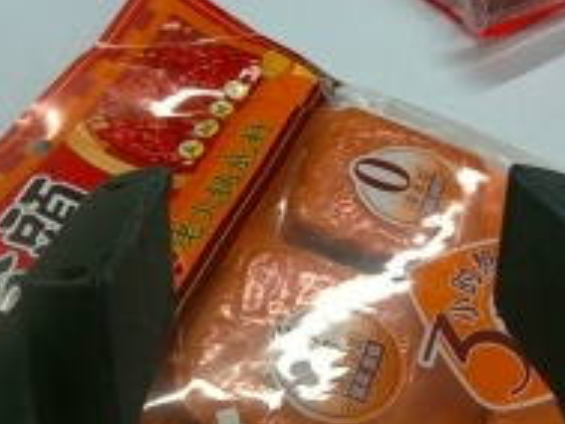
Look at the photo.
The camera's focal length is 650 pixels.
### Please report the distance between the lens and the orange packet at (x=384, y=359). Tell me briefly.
I'd say 16.8 centimeters.

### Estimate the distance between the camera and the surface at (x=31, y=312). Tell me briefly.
Approximately 7.5 centimeters.

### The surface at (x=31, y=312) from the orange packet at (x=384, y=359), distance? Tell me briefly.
I get 11.1 centimeters.

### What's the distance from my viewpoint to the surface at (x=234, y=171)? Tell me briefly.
Somewhere near 21.3 centimeters.

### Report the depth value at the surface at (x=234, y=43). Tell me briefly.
The camera is 26.1 centimeters from the surface at (x=234, y=43).

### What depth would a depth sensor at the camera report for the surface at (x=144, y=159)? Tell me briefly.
Approximately 21.8 centimeters.

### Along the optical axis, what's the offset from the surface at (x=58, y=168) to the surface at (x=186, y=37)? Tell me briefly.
Depth difference is 4.5 centimeters.

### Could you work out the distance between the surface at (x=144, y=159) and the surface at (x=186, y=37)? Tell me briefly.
I'd say 6.5 centimeters.

